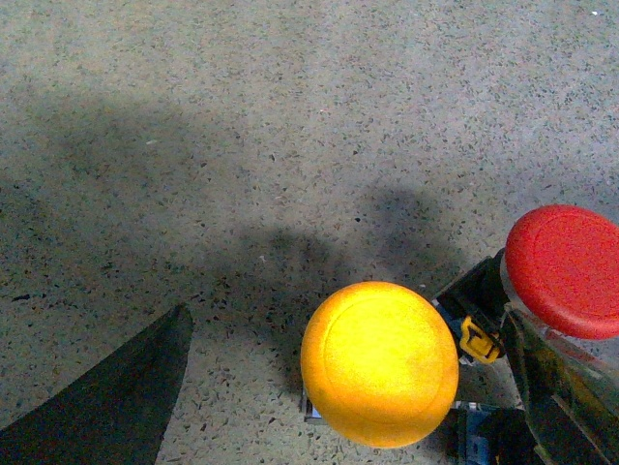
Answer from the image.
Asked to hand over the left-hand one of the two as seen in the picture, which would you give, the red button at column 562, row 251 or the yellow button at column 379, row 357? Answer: the yellow button
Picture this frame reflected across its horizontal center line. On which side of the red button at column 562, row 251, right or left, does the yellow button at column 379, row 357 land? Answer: left
